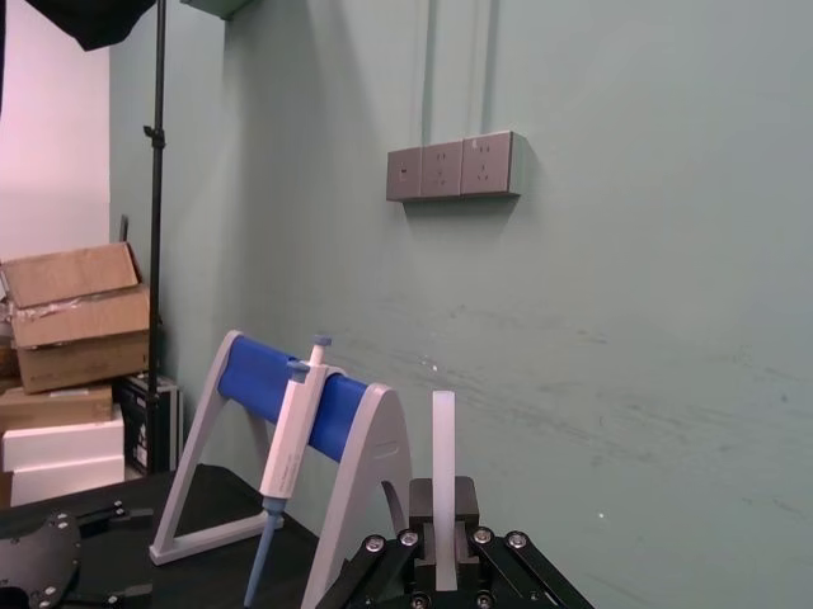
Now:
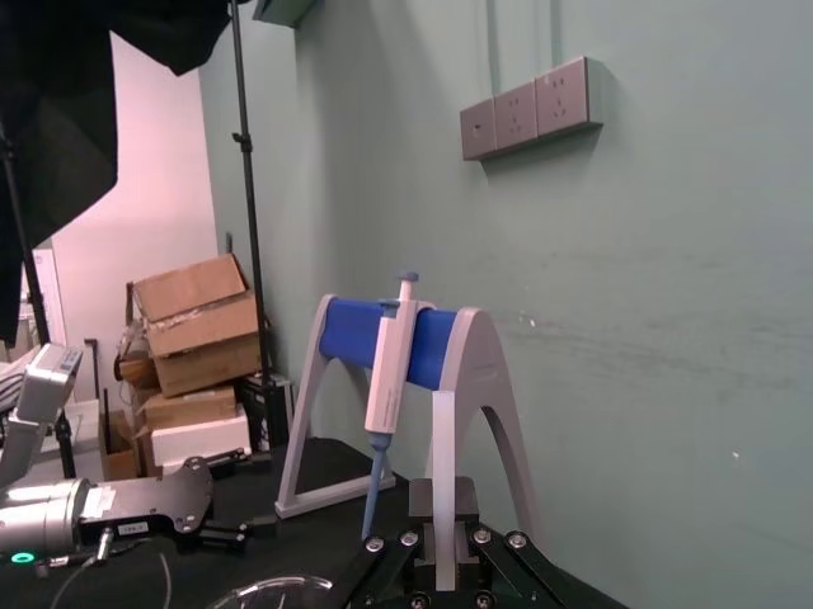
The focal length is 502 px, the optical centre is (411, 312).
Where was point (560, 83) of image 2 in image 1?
[486, 149]
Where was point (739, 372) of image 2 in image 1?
[612, 442]
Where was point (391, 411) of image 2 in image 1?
[289, 476]
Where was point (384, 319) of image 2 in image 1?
[292, 382]
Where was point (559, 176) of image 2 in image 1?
[475, 234]
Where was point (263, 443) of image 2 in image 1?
[139, 450]
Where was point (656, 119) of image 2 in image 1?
[566, 202]
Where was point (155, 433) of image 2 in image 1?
[9, 434]
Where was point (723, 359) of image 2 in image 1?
[600, 429]
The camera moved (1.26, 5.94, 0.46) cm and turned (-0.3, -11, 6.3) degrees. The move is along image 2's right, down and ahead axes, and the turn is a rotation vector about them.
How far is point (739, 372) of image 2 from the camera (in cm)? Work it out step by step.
Same point in image 1: (612, 442)
Lens distortion: small
Without the rotation = (612, 442) rotated by (0.3, 11, -6.3) degrees = (749, 422)
Parallax in y = 422 − 372 = 50 px
Pixels from centre = 422 − 312 = 110 px
Depth = (focal length × move down − pixels from centre × move ahead) ÷ parallax = (502 × 5.94 − 110 × 0.46) ÷ 50 = (2981.88 − 50.6) ÷ 50 = 2931.28 ÷ 50 = 58.6 cm
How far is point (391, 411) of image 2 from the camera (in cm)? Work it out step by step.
Same point in image 1: (289, 476)
Lens distortion: small
Without the rotation = (289, 476) rotated by (0.3, 11, -6.3) degrees = (406, 476)
Parallax in y = 476 − 411 = 65 px
Pixels from centre = 476 − 312 = 164 px
Depth = (focal length × move down − pixels from centre × move ahead) ÷ parallax = (502 × 5.94 − 164 × 0.46) ÷ 65 = (2981.88 − 75.44) ÷ 65 = 2906.44 ÷ 65 = 44.7 cm
